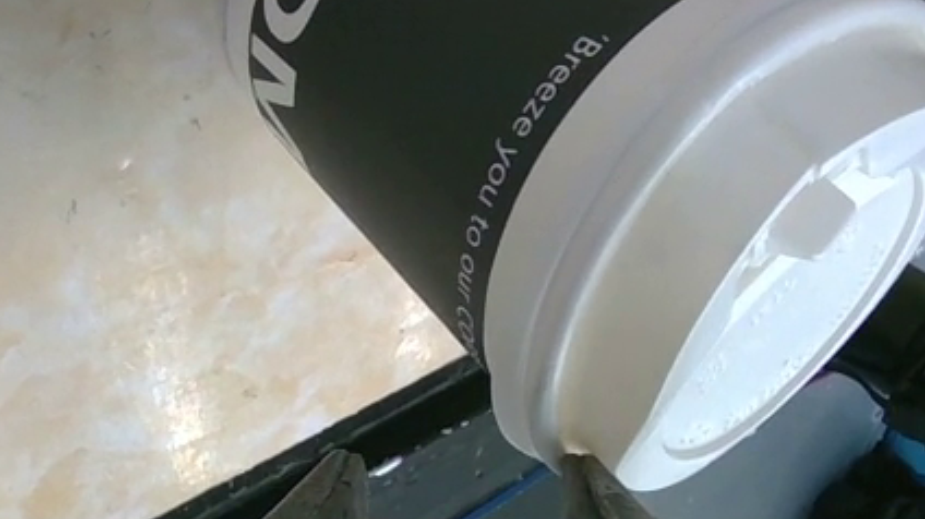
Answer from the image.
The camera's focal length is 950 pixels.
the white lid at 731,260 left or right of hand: Right.
